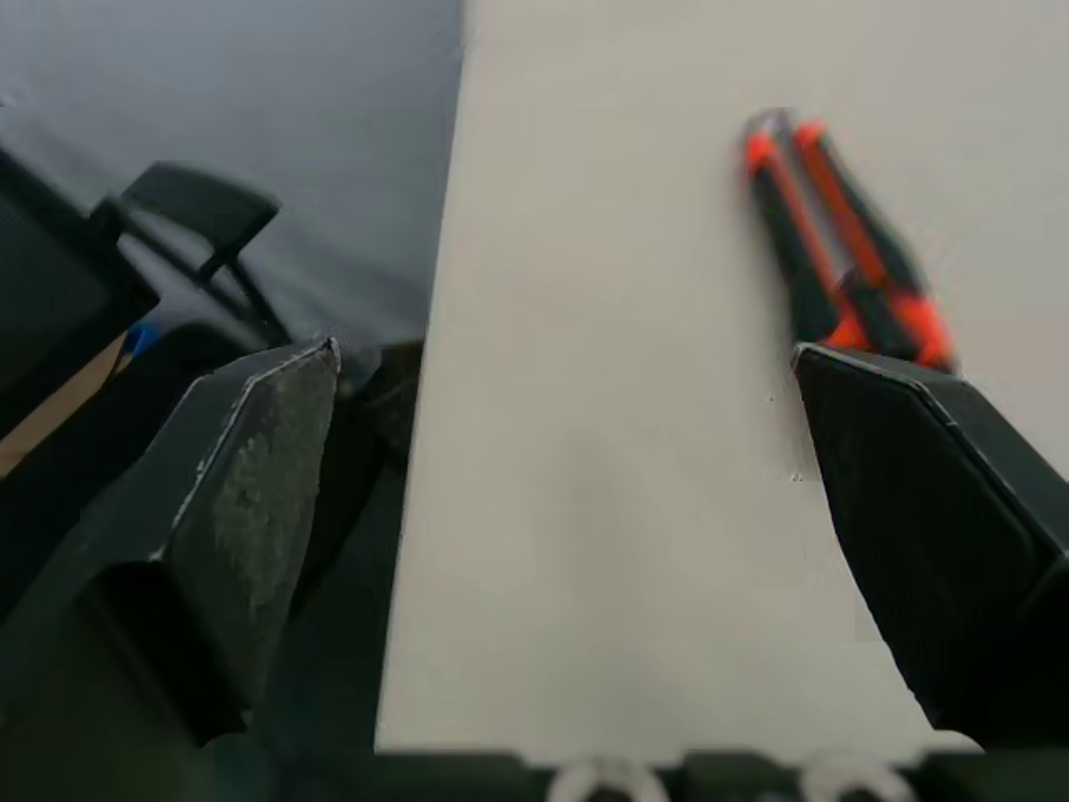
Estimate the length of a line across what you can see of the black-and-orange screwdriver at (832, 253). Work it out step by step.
Physical span ≈ 3.6 cm
Edges: (784, 277), (888, 227)
Span in the image = √((888 − 784)² + (277 − 227)²) = 115 px
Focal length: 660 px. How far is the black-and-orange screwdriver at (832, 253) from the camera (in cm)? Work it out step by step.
Depth = focal length × physical span ÷ span in the image = 660 × 3.6 ÷ 115 = 20.7 cm
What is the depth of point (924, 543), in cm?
6.9
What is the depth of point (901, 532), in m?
0.07
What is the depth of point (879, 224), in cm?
20.8
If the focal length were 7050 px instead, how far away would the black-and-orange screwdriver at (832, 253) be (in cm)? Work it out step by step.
Depth = focal length × physical span ÷ span in the image = 7050 × 3.6 ÷ 115 = 220.7 cm
